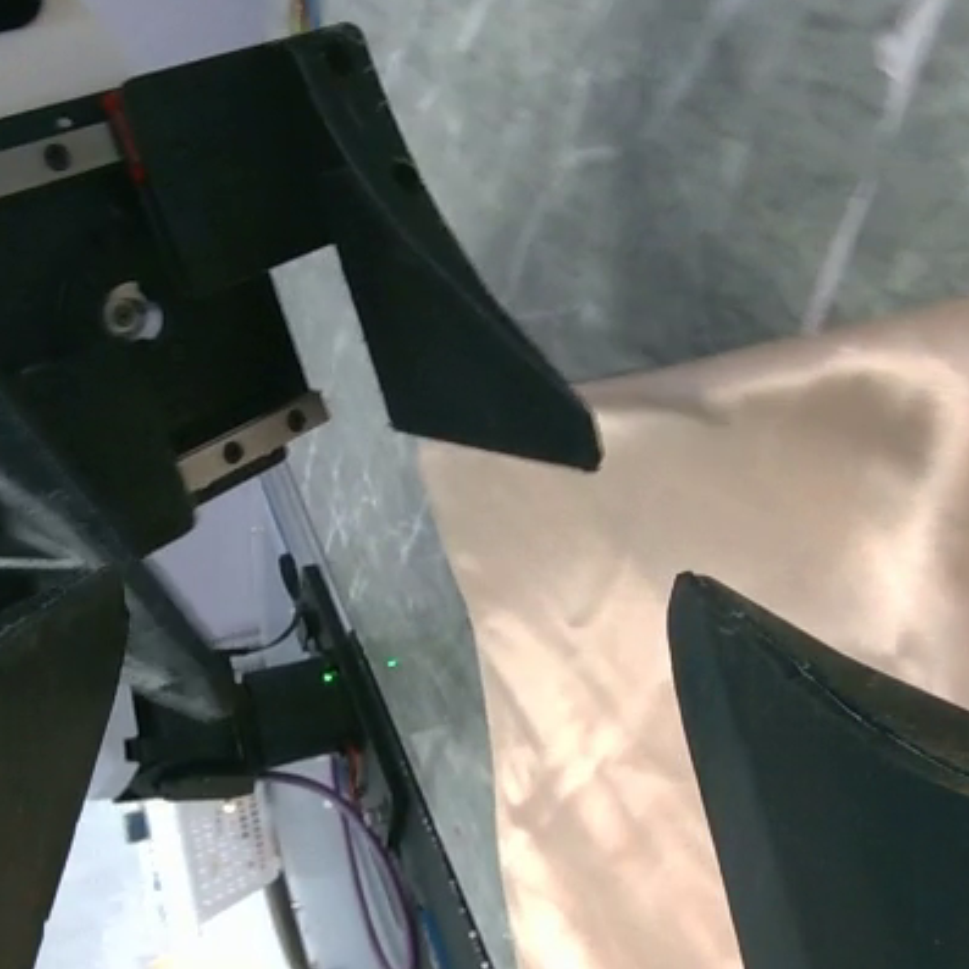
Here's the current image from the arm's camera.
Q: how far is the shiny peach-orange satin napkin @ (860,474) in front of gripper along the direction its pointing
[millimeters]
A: 35 millimeters
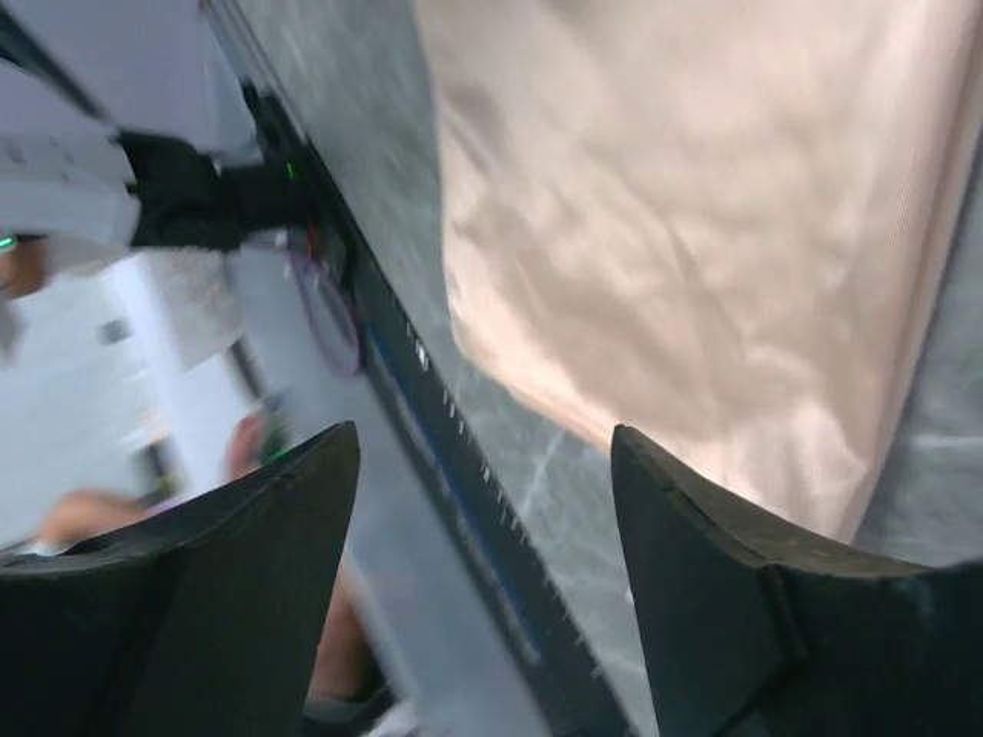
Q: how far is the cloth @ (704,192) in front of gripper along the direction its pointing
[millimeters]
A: 103 millimeters
